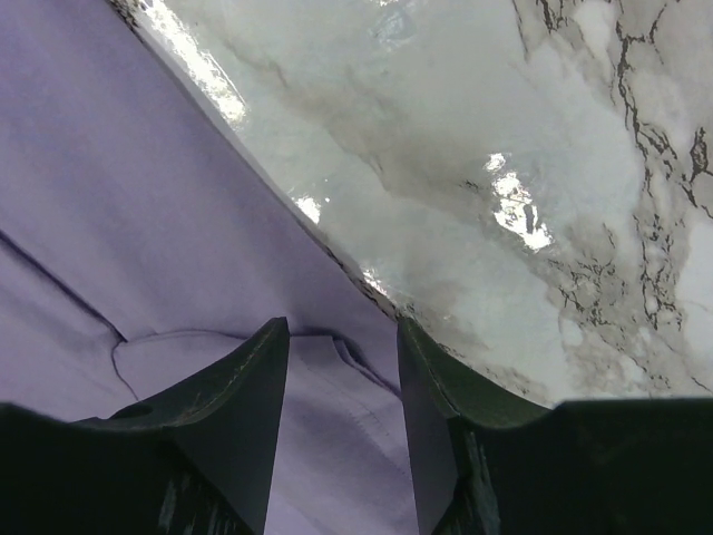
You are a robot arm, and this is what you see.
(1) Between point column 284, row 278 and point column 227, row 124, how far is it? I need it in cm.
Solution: Somewhere around 5.8cm.
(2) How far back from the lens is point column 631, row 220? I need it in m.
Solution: Its depth is about 0.144m.
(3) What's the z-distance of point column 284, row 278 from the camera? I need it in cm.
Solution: Point column 284, row 278 sits about 16.6cm away.
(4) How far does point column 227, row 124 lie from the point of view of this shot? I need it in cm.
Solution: 14.6cm or so.
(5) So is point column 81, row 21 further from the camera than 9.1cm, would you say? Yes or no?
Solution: Yes
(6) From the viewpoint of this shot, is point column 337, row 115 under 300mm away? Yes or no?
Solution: Yes
